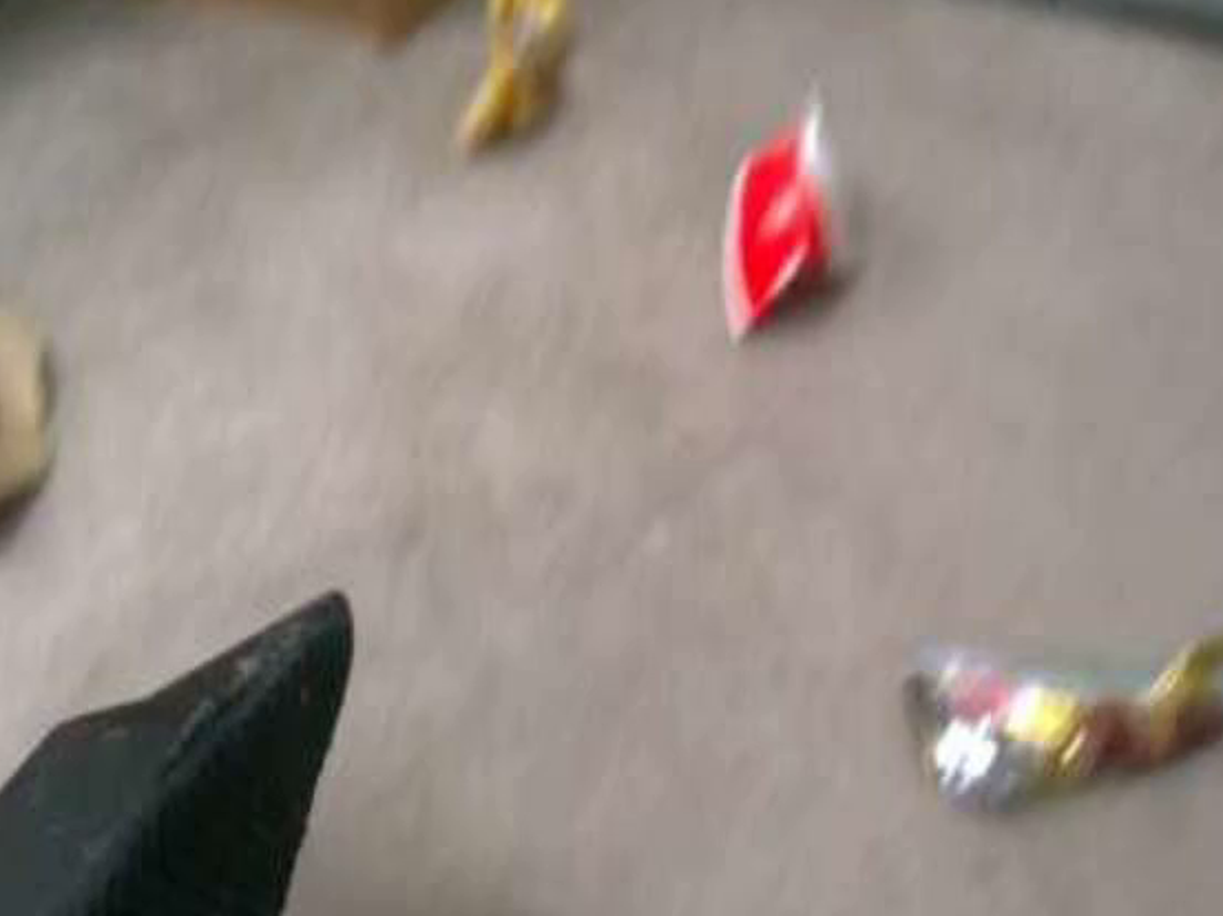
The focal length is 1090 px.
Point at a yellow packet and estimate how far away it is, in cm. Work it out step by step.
Pixel: (518, 32)
Endpoints: (486, 40), (564, 56)
Size in the image = sqrt((564 - 486)^2 + (56 - 40)^2) = 80 px
True size: about 6.7 cm
Depth = focal length * true size / size in the image = 1090 * 6.7 / 80 = 91.3 cm
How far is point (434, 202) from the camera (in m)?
0.840
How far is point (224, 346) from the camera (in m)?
0.738
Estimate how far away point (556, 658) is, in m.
0.573
